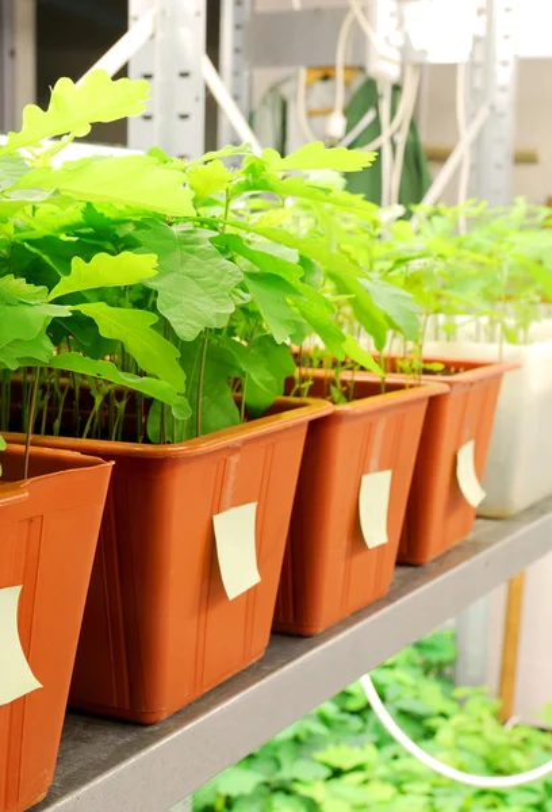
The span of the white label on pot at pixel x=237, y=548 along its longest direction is five centimetres.
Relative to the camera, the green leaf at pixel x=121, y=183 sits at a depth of seventy-eight centimetres.
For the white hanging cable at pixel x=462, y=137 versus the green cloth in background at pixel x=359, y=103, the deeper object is the green cloth in background.
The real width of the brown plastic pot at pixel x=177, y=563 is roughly seventeen centimetres.
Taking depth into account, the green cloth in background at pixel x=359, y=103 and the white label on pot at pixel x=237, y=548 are two hundred fifty-eight centimetres apart.
